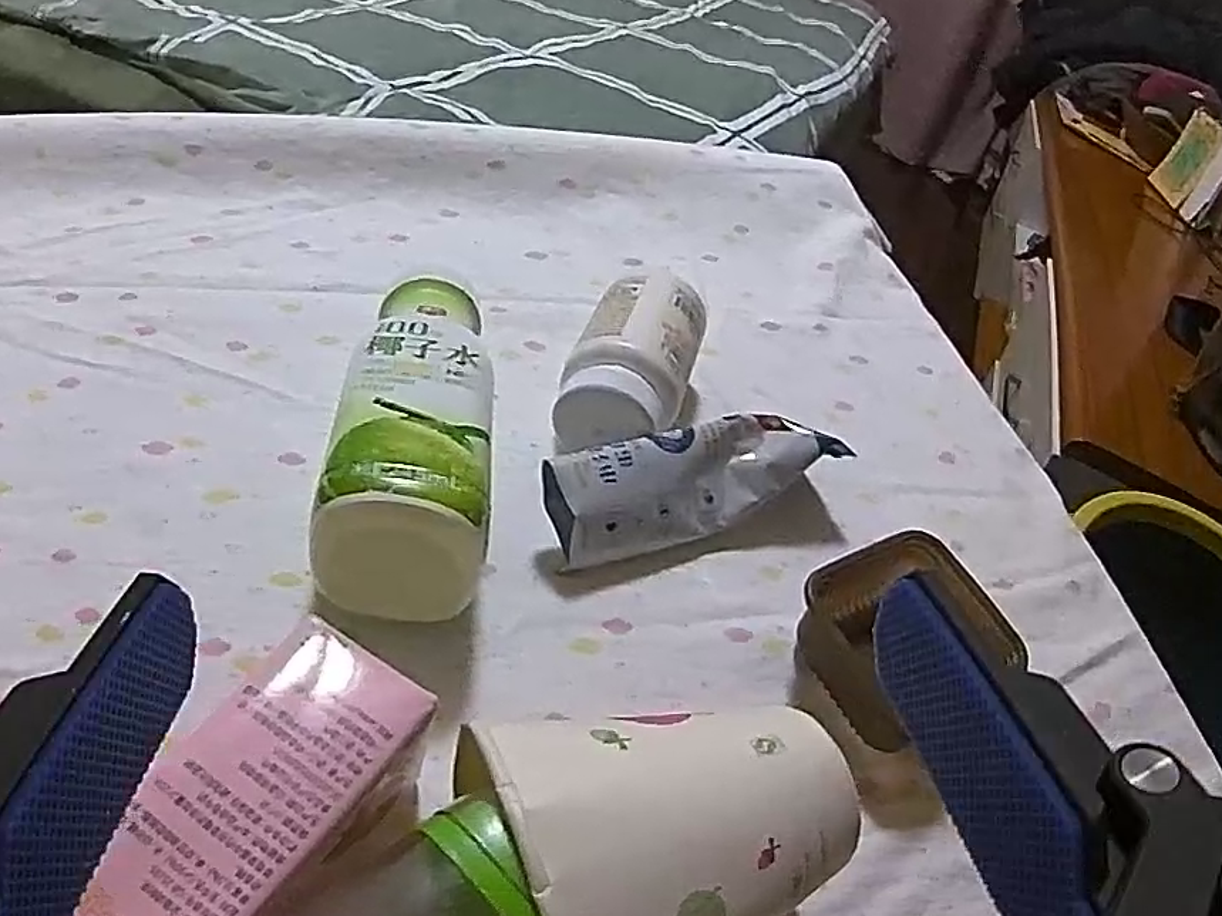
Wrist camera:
Q1. A person facing toward the camera: which side of the green drink bottle near [413, 425] is the white bottle near [633, 354] on for them, left or right?
A1. Left

Q2. So that the arms' paths don't cross, which object should the left-hand arm in the image handle, the green drink bottle near [413, 425] or the white bottle near [633, 354]?
A2. The green drink bottle

Q3. If the pink box near [235, 838] were knocked straight sideways toward the farther of the photo's left and right edges, which edge would it head for, left or right?
A3. Right

